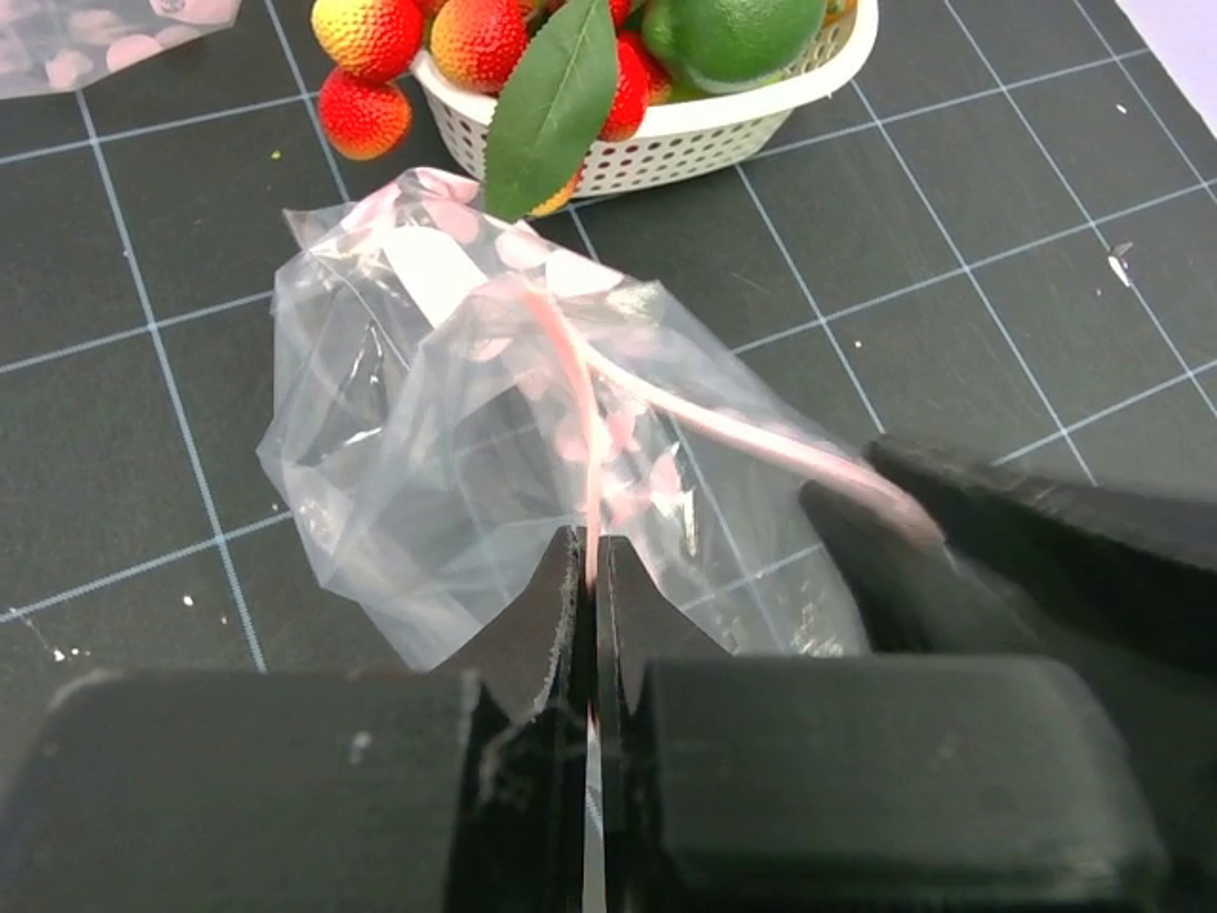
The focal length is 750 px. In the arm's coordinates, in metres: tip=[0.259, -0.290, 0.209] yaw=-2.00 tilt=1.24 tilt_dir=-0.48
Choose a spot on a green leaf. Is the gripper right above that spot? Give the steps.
Green leaf: pixel (556, 99)
Where the gripper would land: (525, 655)
Offset right in the picture ≈ -0.006 m, ignoring height (the point only appears right of the landing spot because of the viewpoint)
Offset up in the picture ≈ 0.183 m
Picture right, in the arm's axes = (cos(yaw), sin(yaw)) = (cos(-2.00), sin(-2.00)) = (-0.416, -0.909)
Picture up, in the arm's axes = (-sin(yaw), cos(yaw)) = (0.909, -0.416)
Move = offset right · picture right + offset up · picture up = -0.006 · (-0.416, -0.909) + 0.183 · (0.909, -0.416) = (0.169, -0.071) m
Goal = tip + move = (0.259, -0.290) + (0.169, -0.071) = (0.428, -0.361) m
Distance to move = √(0.169² + (-0.071)²) = 0.183 m
Lined up (within 0.02 m)? 0.183 ≥ 0.02, so no
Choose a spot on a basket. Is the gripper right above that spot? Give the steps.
Basket: pixel (656, 160)
Where the gripper would land: (525, 655)
Offset right in the picture ≈ 0.051 m
Offset up in the picture ≈ 0.234 m
Picture right, in the arm's axes = (cos(yaw), sin(yaw)) = (cos(-2.00), sin(-2.00)) = (-0.416, -0.909)
Picture up, in the arm's axes = (-sin(yaw), cos(yaw)) = (0.909, -0.416)
Move = offset right · picture right + offset up · picture up = 0.051 · (-0.416, -0.909) + 0.234 · (0.909, -0.416) = (0.191, -0.144) m
Goal = tip + move = (0.259, -0.290) + (0.191, -0.144) = (0.450, -0.434) m
Distance to move = √(0.191² + (-0.144)²) = 0.239 m
Lined up (within 0.02 m)? 0.239 ≥ 0.02, so no
